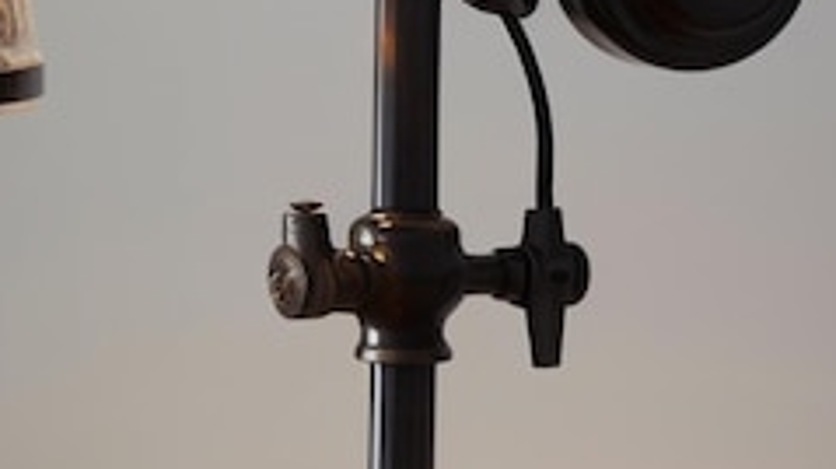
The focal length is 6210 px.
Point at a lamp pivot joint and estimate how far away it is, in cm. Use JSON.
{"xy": [372, 278], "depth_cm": 168.5}
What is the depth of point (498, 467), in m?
1.930
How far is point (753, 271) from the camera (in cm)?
185.6
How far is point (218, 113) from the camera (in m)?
1.991
